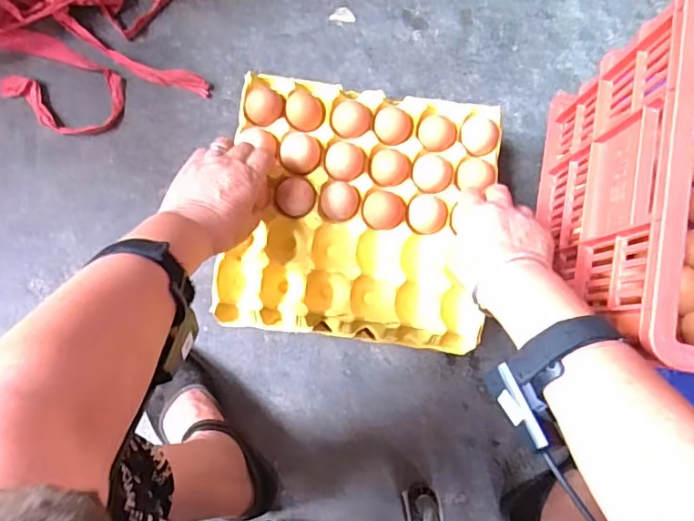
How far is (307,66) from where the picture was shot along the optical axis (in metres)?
0.745

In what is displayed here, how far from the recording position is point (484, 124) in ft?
1.983

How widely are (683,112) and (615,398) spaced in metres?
0.218

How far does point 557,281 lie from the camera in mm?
387

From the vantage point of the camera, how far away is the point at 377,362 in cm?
70.7

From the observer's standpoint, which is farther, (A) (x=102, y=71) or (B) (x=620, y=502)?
(A) (x=102, y=71)

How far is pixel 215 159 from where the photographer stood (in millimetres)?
494

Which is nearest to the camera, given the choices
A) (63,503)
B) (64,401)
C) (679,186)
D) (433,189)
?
(63,503)

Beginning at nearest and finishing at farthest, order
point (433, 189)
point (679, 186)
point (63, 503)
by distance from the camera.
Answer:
point (63, 503) → point (679, 186) → point (433, 189)

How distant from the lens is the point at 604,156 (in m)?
0.508

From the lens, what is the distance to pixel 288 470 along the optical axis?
0.689 meters

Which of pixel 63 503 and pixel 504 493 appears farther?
pixel 504 493

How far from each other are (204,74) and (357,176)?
0.303 meters

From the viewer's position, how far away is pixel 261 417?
0.691 meters

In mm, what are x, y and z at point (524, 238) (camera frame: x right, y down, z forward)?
(150, -19, 444)

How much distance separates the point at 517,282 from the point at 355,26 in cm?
52.1

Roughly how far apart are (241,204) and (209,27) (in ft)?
1.295

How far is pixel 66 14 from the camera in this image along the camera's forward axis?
0.707m

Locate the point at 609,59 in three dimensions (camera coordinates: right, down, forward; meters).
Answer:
(0.267, -0.204, 0.531)

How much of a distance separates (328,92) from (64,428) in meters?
0.470

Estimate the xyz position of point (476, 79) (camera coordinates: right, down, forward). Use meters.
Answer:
(0.190, -0.264, 0.765)

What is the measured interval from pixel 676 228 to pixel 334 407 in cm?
46.9
